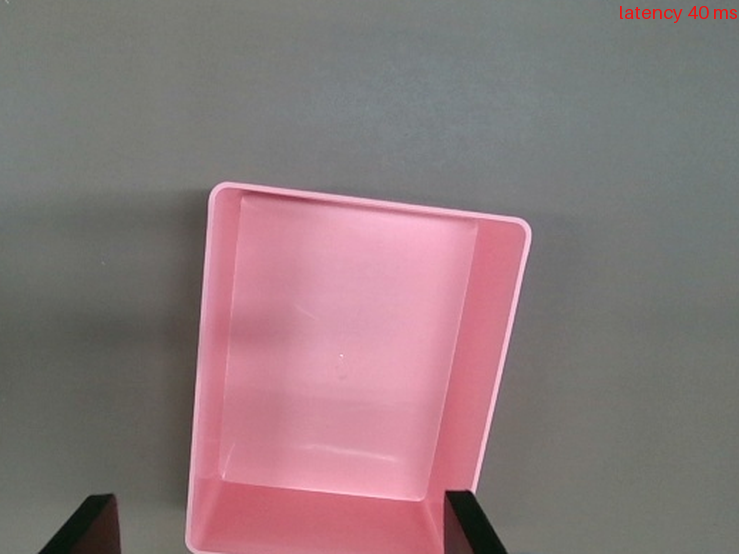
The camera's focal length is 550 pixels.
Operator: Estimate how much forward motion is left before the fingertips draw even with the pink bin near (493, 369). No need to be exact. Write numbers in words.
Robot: Twenty-seven centimetres.
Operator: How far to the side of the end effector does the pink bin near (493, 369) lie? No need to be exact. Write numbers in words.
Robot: Fifteen centimetres to the right.
